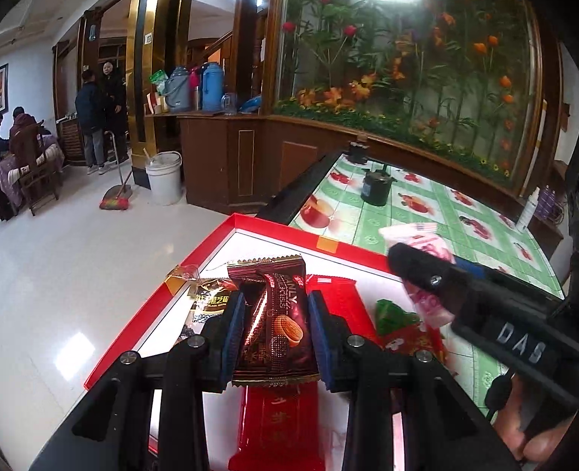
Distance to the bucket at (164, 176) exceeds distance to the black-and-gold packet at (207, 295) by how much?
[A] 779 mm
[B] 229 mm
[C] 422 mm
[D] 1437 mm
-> D
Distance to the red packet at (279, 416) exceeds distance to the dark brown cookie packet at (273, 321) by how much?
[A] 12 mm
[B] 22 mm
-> B
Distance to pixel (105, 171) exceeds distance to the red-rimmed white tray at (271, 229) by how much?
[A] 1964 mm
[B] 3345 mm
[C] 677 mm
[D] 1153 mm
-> A
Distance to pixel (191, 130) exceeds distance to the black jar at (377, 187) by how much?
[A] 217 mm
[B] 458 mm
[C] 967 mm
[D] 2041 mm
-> C
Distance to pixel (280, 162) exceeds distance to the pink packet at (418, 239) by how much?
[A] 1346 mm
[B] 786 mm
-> A
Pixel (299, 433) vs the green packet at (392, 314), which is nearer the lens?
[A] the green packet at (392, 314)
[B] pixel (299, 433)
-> B
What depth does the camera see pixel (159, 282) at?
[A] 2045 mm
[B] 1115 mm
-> B
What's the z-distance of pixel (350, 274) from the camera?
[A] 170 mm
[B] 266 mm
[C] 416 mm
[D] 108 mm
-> B
